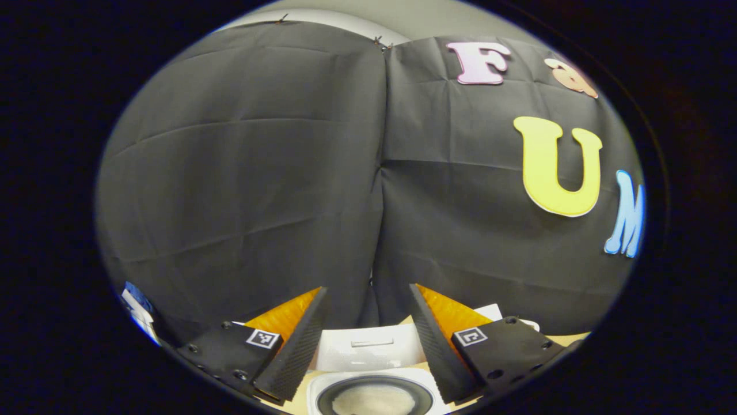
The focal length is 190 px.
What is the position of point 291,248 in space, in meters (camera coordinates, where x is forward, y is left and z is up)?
(0.605, 0.274, -0.151)

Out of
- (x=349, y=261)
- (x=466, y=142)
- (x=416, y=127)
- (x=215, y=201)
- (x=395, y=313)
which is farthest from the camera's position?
(x=395, y=313)

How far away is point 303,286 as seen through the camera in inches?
25.60

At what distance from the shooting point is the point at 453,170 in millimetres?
594

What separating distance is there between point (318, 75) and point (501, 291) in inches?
47.30

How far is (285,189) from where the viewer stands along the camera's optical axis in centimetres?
56.1

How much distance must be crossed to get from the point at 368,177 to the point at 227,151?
1.766 feet

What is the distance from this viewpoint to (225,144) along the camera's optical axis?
0.408 m

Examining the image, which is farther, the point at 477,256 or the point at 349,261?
the point at 349,261

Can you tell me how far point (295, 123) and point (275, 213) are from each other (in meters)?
0.356

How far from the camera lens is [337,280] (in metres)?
0.737

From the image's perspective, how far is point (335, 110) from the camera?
590 millimetres

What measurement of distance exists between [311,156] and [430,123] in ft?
1.540

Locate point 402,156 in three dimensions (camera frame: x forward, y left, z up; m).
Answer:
(0.703, -0.140, 0.249)

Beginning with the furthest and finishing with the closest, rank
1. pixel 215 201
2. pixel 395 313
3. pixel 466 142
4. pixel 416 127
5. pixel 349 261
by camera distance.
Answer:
pixel 395 313, pixel 349 261, pixel 416 127, pixel 466 142, pixel 215 201

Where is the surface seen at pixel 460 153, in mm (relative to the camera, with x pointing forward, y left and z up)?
(564, -327, 233)

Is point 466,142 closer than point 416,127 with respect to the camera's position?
Yes

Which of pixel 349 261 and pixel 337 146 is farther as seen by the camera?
pixel 349 261

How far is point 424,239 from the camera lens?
0.716 m

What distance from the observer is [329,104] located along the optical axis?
57.1 cm

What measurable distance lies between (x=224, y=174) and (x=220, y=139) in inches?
5.13

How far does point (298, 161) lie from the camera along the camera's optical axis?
564 millimetres

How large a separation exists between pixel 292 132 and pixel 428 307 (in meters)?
0.637
